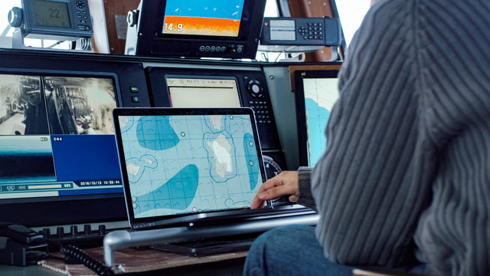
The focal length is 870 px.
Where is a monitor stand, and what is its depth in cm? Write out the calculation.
Position in the image: (195, 233)
Endpoints: (103, 245), (318, 218)
Size in the image = √((318 - 103)² + (245 - 218)²) = 217 px
Physical size ≈ 44.7 cm
Distance from the camera = focal length · physical size / size in the image = 870 · 44.7 / 217 = 179.2 cm
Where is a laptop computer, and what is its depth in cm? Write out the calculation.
Position in the image: (188, 165)
Endpoints: (119, 160), (263, 168)
Size in the image = √((263 - 119)² + (168 - 160)²) = 144 px
Physical size ≈ 34.1 cm
Distance from the camera = focal length · physical size / size in the image = 870 · 34.1 / 144 = 206.0 cm
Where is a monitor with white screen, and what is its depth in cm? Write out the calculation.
Position in the image: (203, 92)
Endpoints: (168, 90), (238, 95)
Size in the image = √((238 - 168)² + (95 - 90)²) = 70 px
Physical size ≈ 18.9 cm
Distance from the camera = focal length · physical size / size in the image = 870 · 18.9 / 70 = 234.9 cm
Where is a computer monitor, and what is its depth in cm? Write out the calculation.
Position in the image: (314, 111)
Endpoints: (308, 165), (318, 70)
Size in the image = √((318 - 308)² + (165 - 70)²) = 96 px
Physical size ≈ 27.2 cm
Distance from the camera = focal length · physical size / size in the image = 870 · 27.2 / 96 = 246.5 cm
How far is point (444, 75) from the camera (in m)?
1.340
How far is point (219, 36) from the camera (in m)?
2.465
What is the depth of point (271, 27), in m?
2.613
